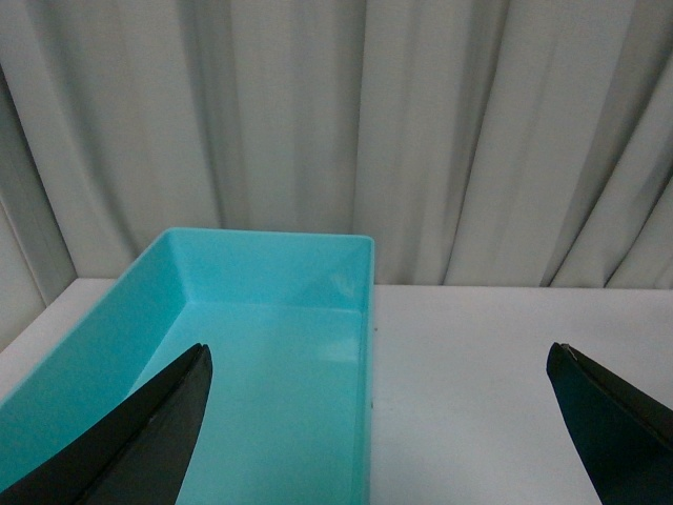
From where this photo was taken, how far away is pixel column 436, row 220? ~515mm
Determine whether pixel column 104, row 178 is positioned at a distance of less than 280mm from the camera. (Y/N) N
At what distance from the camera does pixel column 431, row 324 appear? ~504mm
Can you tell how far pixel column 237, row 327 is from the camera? ~488mm
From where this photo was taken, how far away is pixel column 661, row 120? ~422mm
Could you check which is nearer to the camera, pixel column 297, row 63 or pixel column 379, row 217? Pixel column 297, row 63
